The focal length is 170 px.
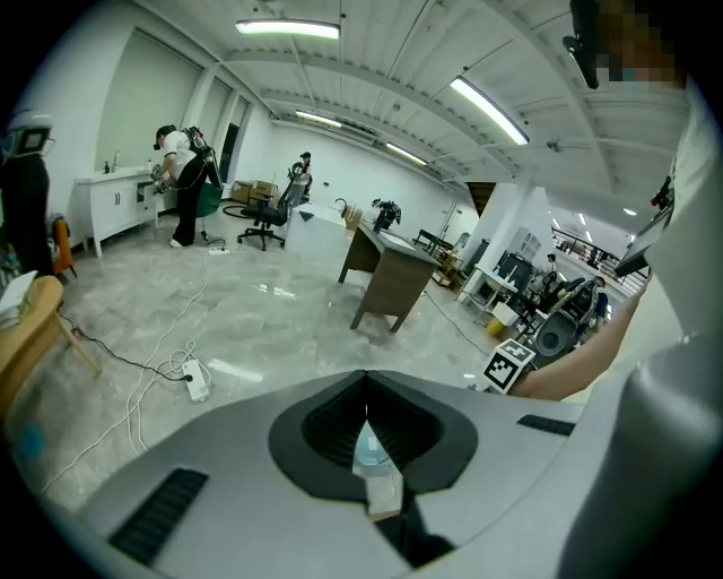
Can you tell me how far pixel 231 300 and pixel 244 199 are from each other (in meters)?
3.735

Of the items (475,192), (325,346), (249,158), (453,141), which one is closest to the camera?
(325,346)

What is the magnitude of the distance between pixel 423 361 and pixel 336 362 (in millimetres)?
755

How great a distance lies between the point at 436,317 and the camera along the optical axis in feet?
6.996

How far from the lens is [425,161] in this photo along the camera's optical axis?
3769 mm

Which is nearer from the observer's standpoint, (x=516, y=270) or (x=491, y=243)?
(x=516, y=270)

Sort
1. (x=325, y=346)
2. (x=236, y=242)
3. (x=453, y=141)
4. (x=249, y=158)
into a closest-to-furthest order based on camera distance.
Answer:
1. (x=325, y=346)
2. (x=236, y=242)
3. (x=453, y=141)
4. (x=249, y=158)

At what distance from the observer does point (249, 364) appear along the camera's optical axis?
2.648ft

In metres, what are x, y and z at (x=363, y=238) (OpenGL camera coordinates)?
(0.011, 0.514, -1.720)

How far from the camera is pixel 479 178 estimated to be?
10.782 ft

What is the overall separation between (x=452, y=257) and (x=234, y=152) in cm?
561.6

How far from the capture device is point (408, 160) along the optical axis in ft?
14.070

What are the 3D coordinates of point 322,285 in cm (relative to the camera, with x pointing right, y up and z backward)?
(-41.9, 2.5, -178.1)

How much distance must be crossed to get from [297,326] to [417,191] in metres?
5.448

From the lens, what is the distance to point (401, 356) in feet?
4.286

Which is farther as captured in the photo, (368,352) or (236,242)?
(236,242)

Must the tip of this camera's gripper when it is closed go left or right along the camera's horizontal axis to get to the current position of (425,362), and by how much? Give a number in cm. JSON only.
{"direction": "right", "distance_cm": 52.9}

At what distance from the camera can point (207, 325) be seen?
86.3cm

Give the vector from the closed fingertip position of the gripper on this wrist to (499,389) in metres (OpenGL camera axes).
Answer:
(0.236, -0.127, -0.117)

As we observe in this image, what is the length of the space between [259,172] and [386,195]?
3.922 m

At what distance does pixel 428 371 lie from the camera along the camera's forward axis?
126.1 centimetres

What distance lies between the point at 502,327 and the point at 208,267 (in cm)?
376.9

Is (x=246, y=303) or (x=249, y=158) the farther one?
(x=249, y=158)

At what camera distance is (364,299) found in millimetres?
1238

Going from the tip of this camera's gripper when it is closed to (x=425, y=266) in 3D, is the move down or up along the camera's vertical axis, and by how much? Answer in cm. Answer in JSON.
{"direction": "up", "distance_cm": 21.1}

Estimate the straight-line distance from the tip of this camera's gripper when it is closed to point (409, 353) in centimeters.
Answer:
141.4

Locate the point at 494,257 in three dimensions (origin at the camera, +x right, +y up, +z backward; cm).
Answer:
(241.8, 56.2, -265.7)
